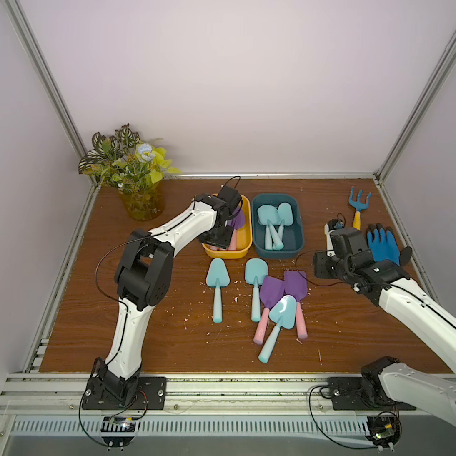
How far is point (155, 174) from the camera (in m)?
0.92
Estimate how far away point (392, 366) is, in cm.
65.0
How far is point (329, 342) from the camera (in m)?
0.82
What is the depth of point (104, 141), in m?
0.99
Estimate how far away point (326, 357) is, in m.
0.80
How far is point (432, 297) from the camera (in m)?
0.95
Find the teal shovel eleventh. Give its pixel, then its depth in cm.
(284, 210), 108.9 cm
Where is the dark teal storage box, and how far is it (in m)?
(294, 239), 1.027 m
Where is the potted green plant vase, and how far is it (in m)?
(137, 170), 0.990 m
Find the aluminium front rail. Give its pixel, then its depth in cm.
(207, 395), 76.5 cm
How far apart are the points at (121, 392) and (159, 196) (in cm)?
66.8
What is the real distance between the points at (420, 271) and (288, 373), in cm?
58.2
